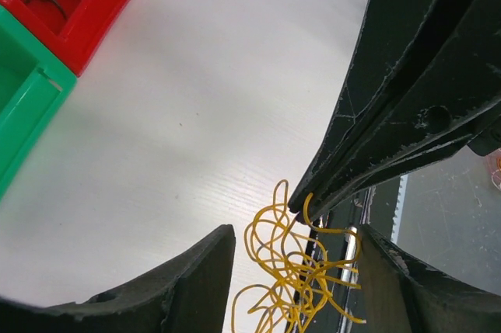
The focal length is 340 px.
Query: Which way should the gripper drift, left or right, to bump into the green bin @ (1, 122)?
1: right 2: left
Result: 2
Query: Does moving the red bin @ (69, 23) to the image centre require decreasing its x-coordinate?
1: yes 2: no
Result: 2
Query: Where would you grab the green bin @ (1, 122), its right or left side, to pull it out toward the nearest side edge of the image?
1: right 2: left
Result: 2
